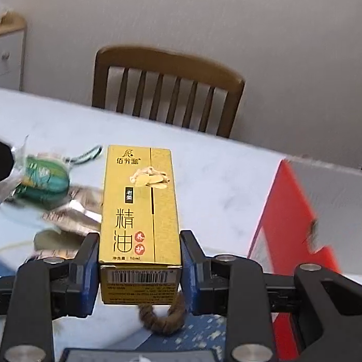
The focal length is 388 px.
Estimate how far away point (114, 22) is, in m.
1.21
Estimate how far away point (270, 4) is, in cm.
111.2
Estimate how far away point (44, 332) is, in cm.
6.3
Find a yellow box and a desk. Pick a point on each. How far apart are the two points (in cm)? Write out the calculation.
Yellow box: pixel (141, 212), depth ≈ 14.0 cm
Desk: pixel (195, 135), depth ≈ 60.8 cm
Gap in the image plane ≈ 9.9 cm
Depth gap = 60.8 − 14.0 = 46.8 cm
Straight-line distance = √(gap in the image plane² + depth gap²) = √(9.9² + 46.8²) = 47.8 cm
